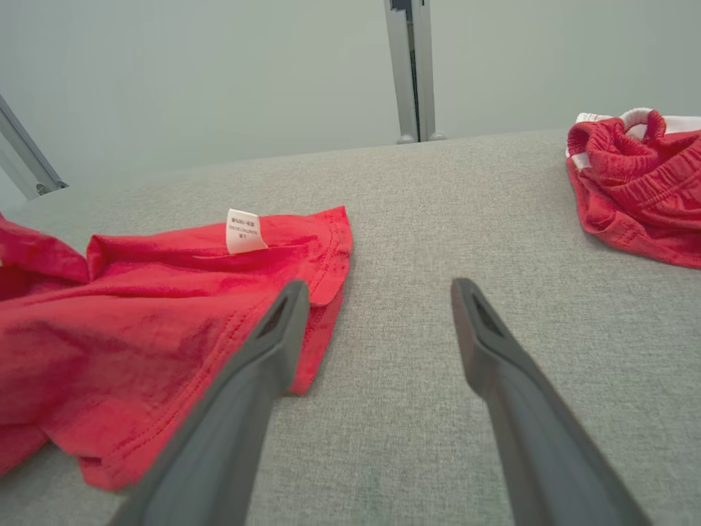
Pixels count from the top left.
(1) closer to camera: point (193,281) or point (316,484)? Return JSON.
Solution: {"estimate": "point (316,484)"}
(2) closer to camera: point (95,492) or point (380,220)? Return JSON.
Solution: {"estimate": "point (95,492)"}
(3) closer to camera: point (593,131) or point (579,58)? Return JSON.
Solution: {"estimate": "point (593,131)"}
(4) I'd like the distance from the camera to point (473,505). I need it in centimetres. Return JSON.
Solution: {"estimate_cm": 14.1}
(5) Estimate the true distance between point (316,484) and point (579,58). I need it in centimetres. Return JSON.
Solution: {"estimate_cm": 78.8}
(6) how far point (193,281) from point (95,492)
I need it in centimetres. Return JSON.
Solution: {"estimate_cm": 11.9}
